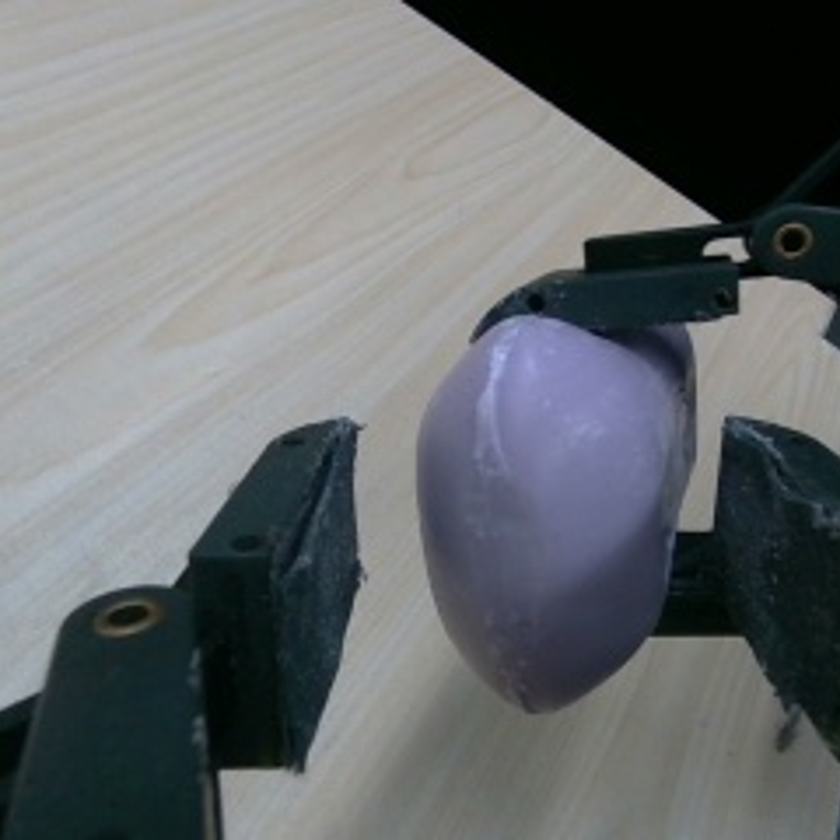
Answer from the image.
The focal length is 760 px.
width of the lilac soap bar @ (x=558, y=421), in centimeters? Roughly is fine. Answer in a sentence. The lilac soap bar @ (x=558, y=421) is roughly 3 cm across.
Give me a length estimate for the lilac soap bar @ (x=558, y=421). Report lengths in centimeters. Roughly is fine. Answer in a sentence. End to end, the lilac soap bar @ (x=558, y=421) spans about 5 cm.
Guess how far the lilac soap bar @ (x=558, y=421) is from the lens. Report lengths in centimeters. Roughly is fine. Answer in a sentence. In camera coordinates, the lilac soap bar @ (x=558, y=421) has a depth of 9 cm.
